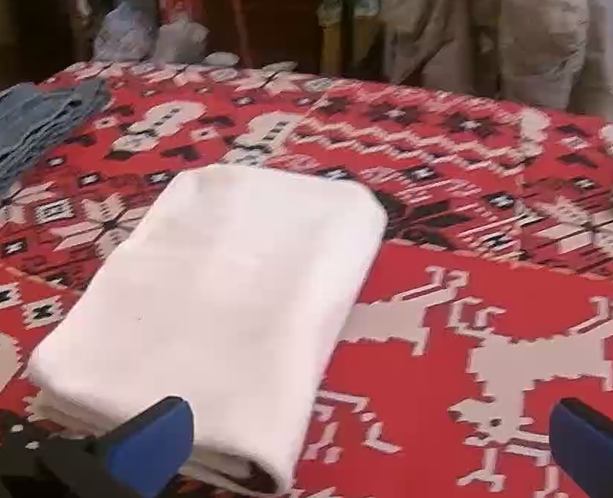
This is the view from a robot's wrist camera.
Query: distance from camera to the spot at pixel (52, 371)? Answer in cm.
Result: 25.6 cm
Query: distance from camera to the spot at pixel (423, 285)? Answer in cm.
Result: 35.6 cm
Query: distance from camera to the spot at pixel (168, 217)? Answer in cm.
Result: 34.8 cm
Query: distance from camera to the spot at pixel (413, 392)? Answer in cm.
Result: 28.7 cm
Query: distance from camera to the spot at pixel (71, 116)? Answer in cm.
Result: 56.7 cm
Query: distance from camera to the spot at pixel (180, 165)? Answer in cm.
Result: 49.9 cm
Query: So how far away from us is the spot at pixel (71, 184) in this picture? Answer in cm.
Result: 48.0 cm
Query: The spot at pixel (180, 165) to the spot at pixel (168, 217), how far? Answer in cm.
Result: 16.4 cm
